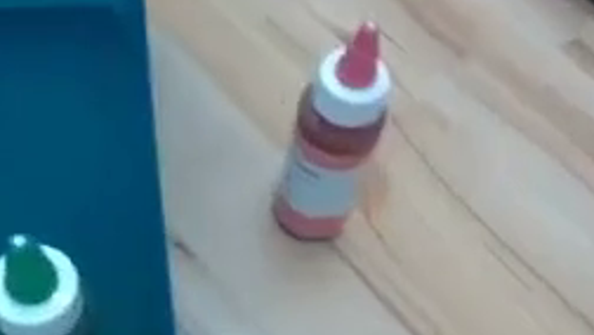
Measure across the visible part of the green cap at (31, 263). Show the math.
Real size ≈ 1.9 cm
Endpoints: (31, 239), (31, 303)
Size in pixels = 303 - 239 = 64 px
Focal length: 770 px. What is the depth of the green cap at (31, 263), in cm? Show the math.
Distance from the camera = focal length * real size / size in pixels = 770 * 1.9 / 64 = 22.9 cm
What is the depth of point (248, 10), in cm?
42.8
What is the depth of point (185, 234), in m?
0.354
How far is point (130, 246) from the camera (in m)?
0.346
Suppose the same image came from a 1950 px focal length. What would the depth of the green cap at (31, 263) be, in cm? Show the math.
Distance from the camera = focal length * real size / size in pixels = 1950 * 1.9 / 64 = 57.9 cm
